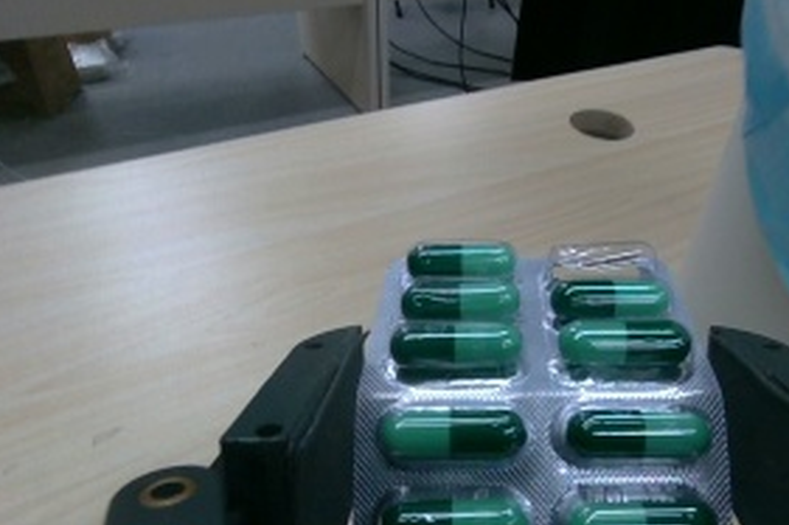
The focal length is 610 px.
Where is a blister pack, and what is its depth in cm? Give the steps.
Location: (546, 523)
Edge pixels: (355, 452), (725, 452)
Apparent span = 725 - 355 = 370 px
Real span ≈ 4.9 cm
Distance = focal length * real span / apparent span = 610 * 4.9 / 370 = 8.1 cm
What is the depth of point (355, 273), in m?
0.31
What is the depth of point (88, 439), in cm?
23.2
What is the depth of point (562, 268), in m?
0.10
